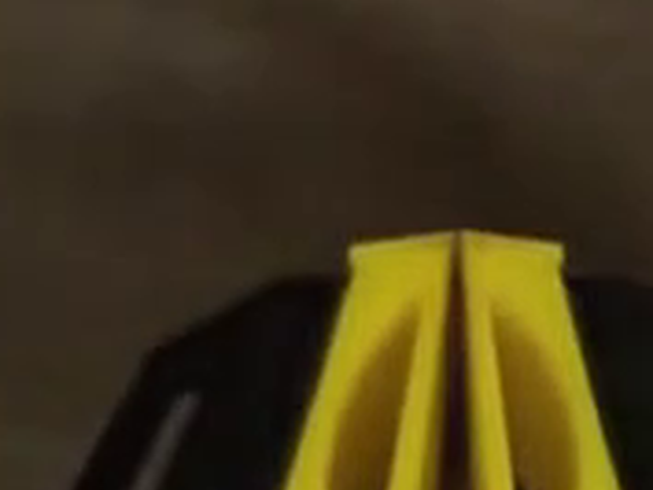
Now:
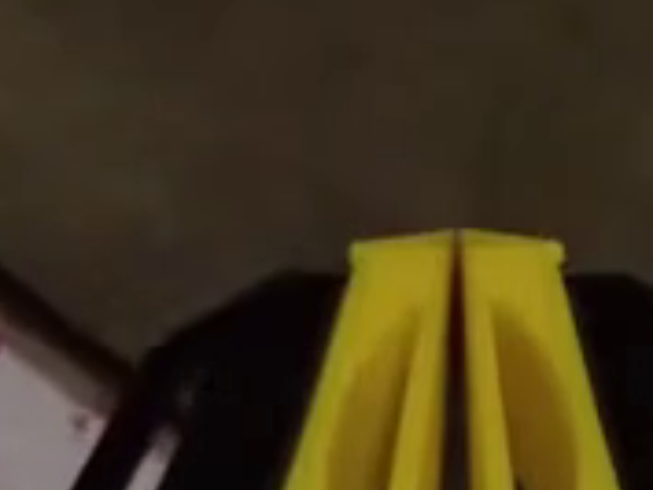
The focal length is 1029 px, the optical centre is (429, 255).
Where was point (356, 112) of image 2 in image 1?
out of view
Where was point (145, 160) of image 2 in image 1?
out of view
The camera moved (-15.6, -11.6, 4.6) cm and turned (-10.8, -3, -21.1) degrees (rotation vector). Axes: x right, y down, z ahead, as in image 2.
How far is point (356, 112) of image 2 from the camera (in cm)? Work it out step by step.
Same point in image 1: out of view, so can't triangulate
Depth ≈ 20.0 cm
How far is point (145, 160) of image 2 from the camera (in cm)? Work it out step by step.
Same point in image 1: out of view, so can't triangulate
Depth ≈ 20.1 cm
